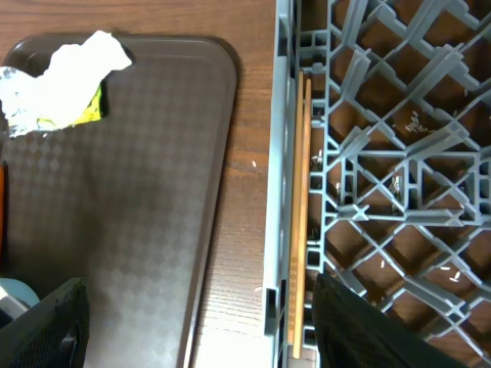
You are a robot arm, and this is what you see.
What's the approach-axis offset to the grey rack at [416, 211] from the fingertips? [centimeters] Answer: 16.1 cm
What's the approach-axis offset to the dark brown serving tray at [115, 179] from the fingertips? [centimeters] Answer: 26.3 cm
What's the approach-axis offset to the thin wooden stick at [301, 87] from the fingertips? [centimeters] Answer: 24.0 cm
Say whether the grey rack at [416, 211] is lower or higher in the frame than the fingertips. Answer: higher
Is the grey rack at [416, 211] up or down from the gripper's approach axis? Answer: down
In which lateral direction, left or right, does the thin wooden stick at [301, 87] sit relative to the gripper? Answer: right
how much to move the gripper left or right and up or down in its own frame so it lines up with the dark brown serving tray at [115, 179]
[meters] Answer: 0.097 m to the left, 0.078 m down
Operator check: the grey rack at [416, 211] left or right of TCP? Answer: right
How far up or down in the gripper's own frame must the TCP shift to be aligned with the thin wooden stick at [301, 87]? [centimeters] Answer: 2.5 cm up
